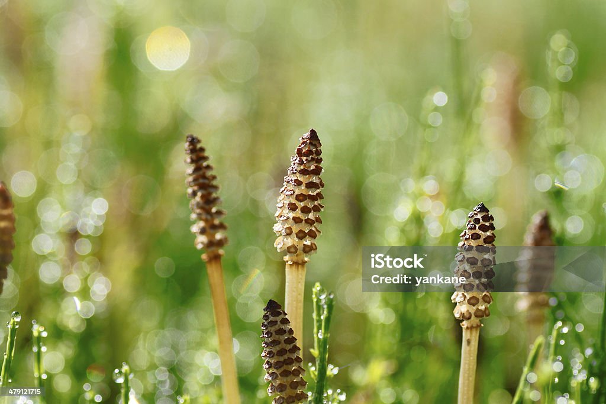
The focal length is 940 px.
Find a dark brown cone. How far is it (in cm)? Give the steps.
Location: (301, 202)
Endpoints: (292, 262), (310, 129)
Apparent span = sqrt((310 - 292)**2 + (262 - 129)**2) = 134 px
Physical span ~ 3.0 cm
Distance = focal length * physical span / apparent span = 940 * 3.0 / 134 = 21.0 cm
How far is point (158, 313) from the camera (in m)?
0.308
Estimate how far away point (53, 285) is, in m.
0.292
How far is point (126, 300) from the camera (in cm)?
30.2
